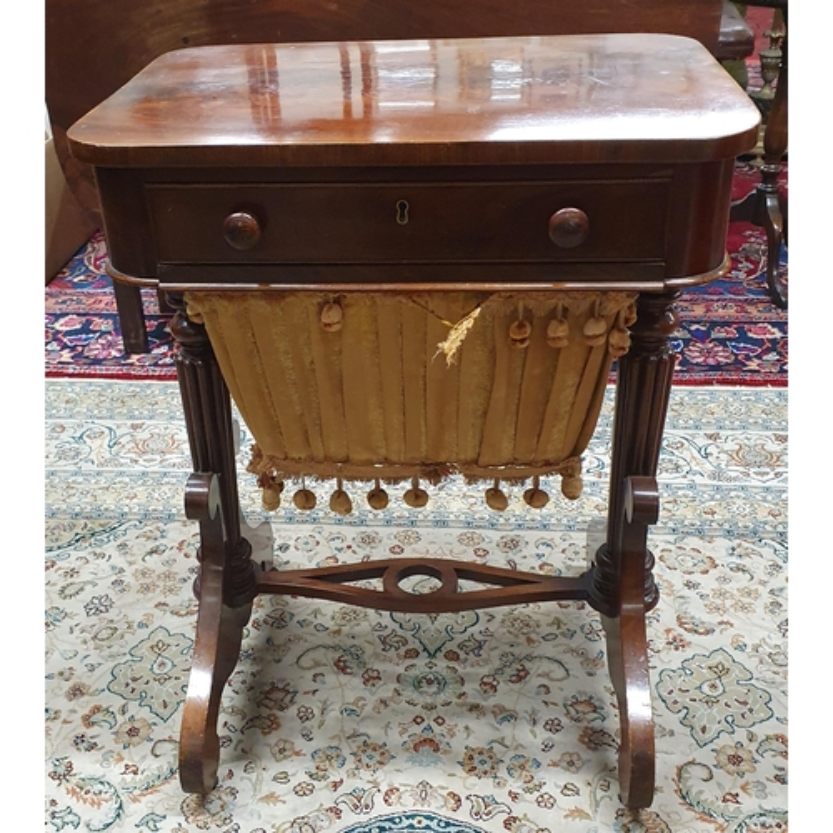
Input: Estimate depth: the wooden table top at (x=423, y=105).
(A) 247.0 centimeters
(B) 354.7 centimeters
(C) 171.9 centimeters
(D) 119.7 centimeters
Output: D
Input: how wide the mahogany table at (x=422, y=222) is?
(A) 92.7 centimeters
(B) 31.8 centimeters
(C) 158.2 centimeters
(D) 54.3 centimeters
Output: D
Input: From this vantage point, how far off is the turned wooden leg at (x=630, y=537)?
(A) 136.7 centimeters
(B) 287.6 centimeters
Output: A
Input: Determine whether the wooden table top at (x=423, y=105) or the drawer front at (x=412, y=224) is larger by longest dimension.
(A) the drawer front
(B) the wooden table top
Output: B
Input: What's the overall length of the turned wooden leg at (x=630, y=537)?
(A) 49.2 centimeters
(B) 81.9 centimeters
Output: A
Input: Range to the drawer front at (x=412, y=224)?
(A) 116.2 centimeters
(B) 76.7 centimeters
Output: A
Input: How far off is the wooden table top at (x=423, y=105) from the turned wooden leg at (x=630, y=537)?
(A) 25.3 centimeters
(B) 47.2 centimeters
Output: B
